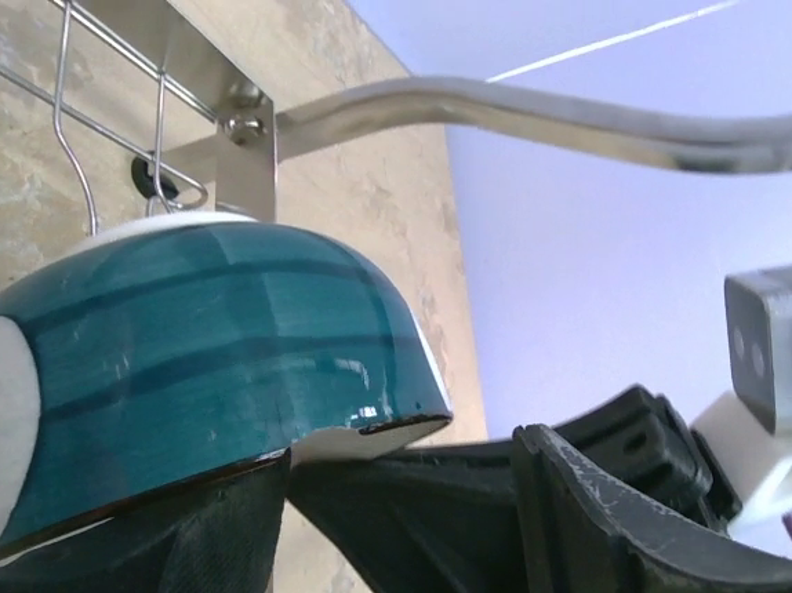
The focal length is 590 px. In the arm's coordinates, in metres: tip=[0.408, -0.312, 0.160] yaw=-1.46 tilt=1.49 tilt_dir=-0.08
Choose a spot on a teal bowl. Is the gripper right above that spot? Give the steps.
Teal bowl: pixel (207, 345)
Going straight down, the gripper lands at: (12, 496)
Offset right in the image ≈ -0.056 m (measured in the arm's xy plane; from this camera angle, the point appears right of the landing spot)
Offset up in the image ≈ 0.000 m
Image right, in the arm's axes = (cos(yaw), sin(yaw)) = (cos(-1.46), sin(-1.46)) = (0.111, -0.994)
Image up, in the arm's axes = (-sin(yaw), cos(yaw)) = (0.994, 0.111)
Move = offset right × image right + offset up × image up = -0.056 × (0.111, -0.994) + 0.000 × (0.994, 0.111) = (-0.006, 0.056) m
Target = tip + move = (0.408, -0.312) + (-0.006, 0.056) = (0.402, -0.256) m
Distance to move = √((-0.006)² + 0.056²) = 0.056 m
Lined up (within 0.02 m)? 0.056 ≥ 0.02, so no
